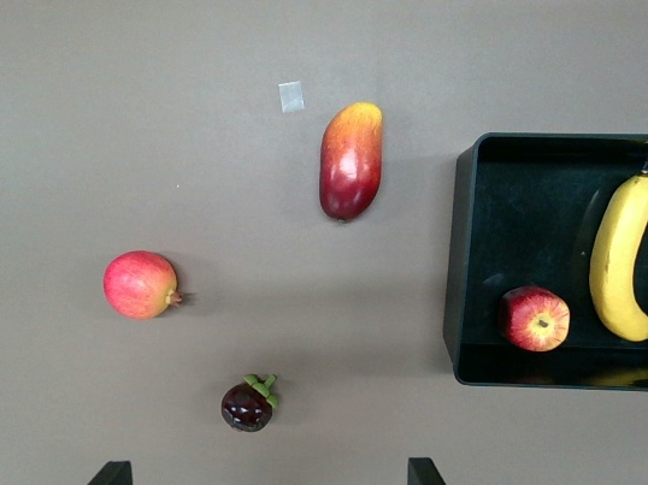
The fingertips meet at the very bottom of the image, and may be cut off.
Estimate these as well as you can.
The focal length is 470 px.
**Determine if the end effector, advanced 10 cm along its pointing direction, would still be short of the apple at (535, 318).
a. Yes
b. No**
a. Yes

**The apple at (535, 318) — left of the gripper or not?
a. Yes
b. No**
b. No

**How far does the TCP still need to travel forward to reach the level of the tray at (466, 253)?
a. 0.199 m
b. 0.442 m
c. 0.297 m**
c. 0.297 m

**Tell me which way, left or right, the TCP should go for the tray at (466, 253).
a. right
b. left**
a. right

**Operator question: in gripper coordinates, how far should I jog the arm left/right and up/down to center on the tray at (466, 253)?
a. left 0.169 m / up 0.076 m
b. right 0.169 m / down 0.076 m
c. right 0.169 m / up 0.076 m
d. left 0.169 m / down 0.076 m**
c. right 0.169 m / up 0.076 m

